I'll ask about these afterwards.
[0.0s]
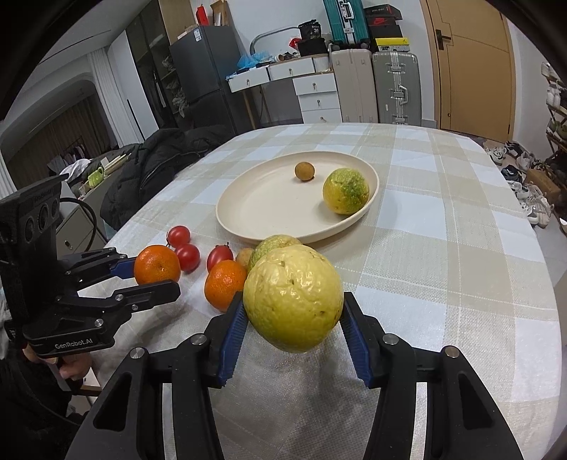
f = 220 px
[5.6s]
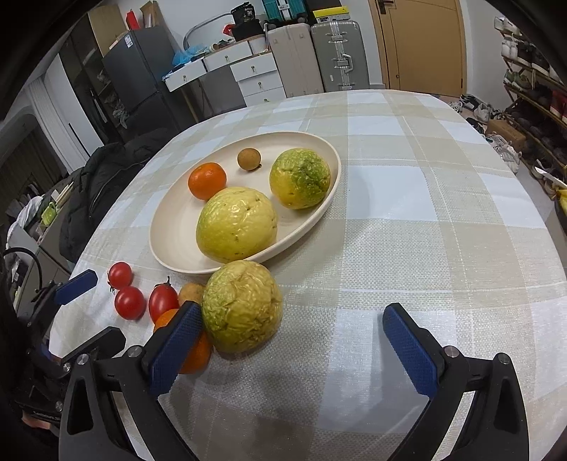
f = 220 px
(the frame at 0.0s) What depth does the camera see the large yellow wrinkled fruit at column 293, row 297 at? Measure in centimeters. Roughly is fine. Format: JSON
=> {"value_cm": 10}
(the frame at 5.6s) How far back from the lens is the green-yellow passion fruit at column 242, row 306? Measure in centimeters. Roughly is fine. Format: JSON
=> {"value_cm": 10}
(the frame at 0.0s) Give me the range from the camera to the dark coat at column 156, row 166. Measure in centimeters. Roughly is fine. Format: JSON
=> {"value_cm": 68}
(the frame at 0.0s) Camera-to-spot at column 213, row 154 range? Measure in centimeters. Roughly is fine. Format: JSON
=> {"value_cm": 56}
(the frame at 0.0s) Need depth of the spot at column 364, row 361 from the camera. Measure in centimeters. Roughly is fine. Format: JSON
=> {"value_cm": 7}
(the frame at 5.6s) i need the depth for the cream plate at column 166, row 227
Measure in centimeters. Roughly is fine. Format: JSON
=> {"value_cm": 21}
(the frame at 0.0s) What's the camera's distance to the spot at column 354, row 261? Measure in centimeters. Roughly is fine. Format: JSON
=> {"value_cm": 20}
